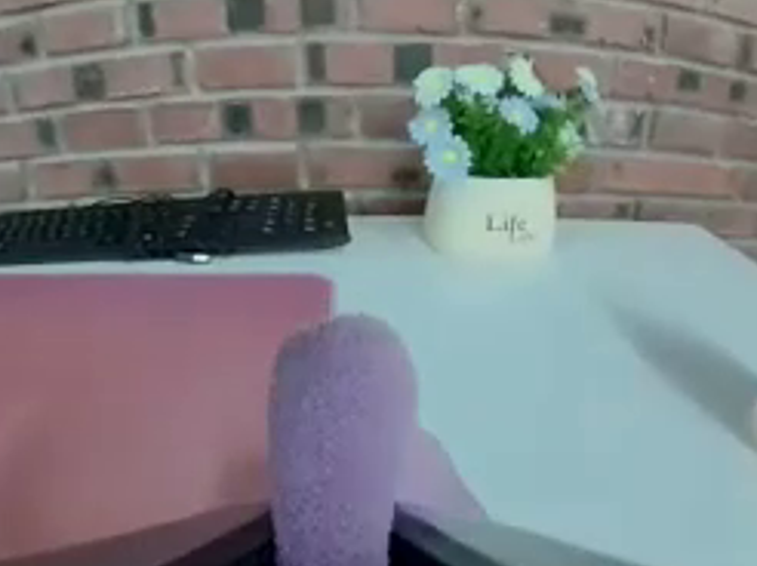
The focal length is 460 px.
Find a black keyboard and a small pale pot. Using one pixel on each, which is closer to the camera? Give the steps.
Black keyboard: pixel (309, 219), depth ≈ 44.8 cm
Small pale pot: pixel (478, 219), depth ≈ 40.2 cm
Compare the depths: 40.2 < 44.8
Closer: small pale pot
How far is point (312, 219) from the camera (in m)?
0.451
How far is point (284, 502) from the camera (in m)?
0.089
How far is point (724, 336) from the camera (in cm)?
29.8
